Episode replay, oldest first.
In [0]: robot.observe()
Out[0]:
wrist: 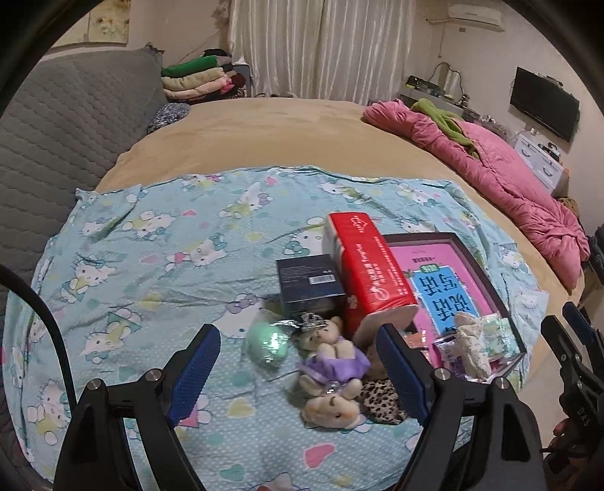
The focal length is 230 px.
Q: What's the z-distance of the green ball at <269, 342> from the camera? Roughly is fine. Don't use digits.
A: twenty-five centimetres
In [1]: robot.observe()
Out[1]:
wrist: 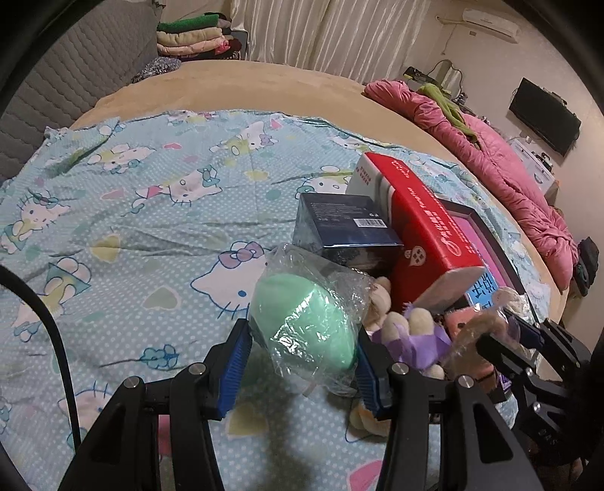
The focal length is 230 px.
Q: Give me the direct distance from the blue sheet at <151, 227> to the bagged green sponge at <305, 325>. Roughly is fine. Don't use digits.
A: twenty centimetres
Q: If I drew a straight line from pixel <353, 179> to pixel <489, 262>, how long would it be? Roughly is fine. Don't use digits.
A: thirty centimetres
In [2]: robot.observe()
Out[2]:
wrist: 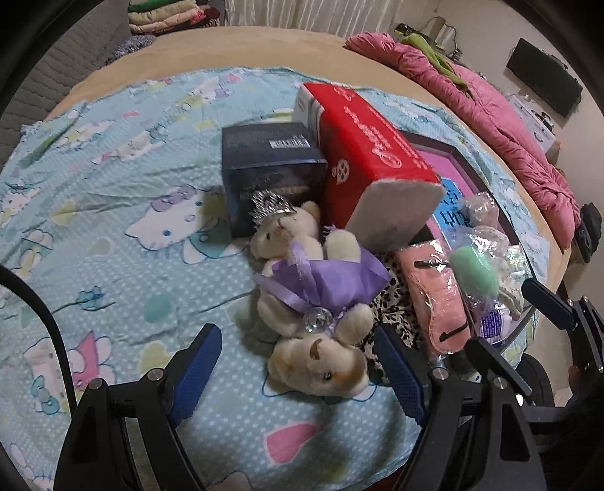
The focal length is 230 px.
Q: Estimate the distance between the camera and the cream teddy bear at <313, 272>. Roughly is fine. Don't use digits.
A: eleven centimetres
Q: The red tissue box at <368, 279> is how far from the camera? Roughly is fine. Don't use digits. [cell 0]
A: twenty-five centimetres
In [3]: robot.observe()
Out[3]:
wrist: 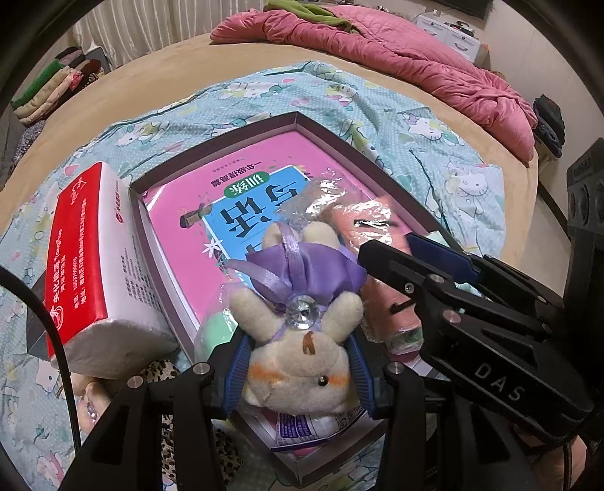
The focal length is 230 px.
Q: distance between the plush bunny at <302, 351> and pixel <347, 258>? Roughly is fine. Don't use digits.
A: five centimetres
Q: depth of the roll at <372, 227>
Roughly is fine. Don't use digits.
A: fifteen centimetres
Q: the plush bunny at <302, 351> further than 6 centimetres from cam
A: yes
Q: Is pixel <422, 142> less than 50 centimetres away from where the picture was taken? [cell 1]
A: no
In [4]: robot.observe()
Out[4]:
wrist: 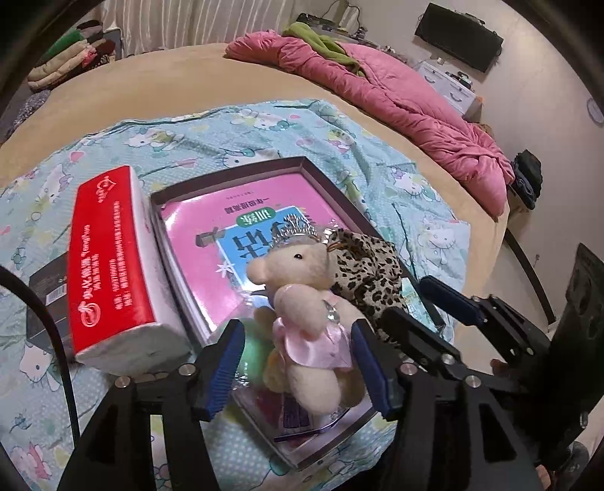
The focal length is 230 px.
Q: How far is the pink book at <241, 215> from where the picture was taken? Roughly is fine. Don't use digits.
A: twenty-six centimetres
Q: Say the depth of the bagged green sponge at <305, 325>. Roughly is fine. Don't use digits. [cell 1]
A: nine centimetres
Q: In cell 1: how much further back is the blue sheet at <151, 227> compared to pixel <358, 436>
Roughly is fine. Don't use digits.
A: six centimetres
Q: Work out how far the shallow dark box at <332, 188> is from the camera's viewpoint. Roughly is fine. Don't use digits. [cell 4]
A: thirty centimetres
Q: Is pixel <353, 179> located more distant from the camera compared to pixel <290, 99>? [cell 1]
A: no
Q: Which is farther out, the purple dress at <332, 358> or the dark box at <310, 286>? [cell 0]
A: the dark box
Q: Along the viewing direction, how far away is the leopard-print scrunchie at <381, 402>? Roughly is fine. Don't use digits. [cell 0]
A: twenty-two centimetres
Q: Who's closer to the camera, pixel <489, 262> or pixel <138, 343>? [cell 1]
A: pixel <138, 343>
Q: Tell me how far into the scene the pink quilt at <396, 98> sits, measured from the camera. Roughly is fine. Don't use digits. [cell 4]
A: fifty-six centimetres
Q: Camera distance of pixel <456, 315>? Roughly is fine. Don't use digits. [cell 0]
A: twenty-six centimetres
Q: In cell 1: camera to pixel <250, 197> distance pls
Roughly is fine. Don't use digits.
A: twenty-seven centimetres
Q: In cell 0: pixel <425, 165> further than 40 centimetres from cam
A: yes
